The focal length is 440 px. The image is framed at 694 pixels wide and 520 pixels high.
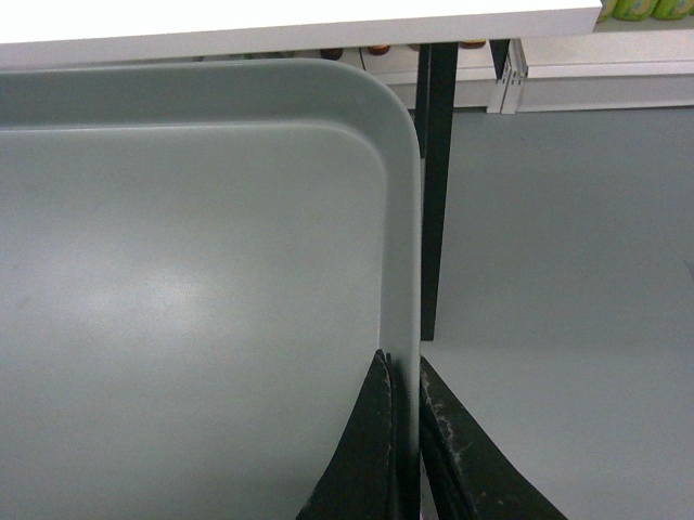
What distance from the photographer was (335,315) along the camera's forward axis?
0.365ft

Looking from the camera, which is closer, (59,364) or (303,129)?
(59,364)

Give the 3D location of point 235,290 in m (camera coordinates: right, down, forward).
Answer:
(-0.032, 0.006, 0.115)

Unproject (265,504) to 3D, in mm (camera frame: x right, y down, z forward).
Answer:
(-20, 52, 94)

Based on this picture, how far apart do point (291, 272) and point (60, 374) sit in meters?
0.064

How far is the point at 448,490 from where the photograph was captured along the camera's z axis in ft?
0.224

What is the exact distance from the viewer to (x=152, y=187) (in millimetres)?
129

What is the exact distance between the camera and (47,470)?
0.335 ft

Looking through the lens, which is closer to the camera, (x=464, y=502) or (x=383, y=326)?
(x=464, y=502)

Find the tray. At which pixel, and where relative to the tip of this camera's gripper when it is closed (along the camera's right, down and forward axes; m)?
(185, 293), offset (-0.054, -0.016, 0.014)

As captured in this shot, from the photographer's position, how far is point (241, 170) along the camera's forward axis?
130 millimetres

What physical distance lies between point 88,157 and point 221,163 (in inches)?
1.69

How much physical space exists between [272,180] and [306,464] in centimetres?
7.8

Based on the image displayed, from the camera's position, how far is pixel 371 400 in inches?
3.16

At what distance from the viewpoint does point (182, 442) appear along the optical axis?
3.99 inches

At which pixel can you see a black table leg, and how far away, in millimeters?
(433, 184), 695 millimeters

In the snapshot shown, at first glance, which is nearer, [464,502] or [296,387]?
[464,502]

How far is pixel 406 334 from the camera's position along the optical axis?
3.46 inches

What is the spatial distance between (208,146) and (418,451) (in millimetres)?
105
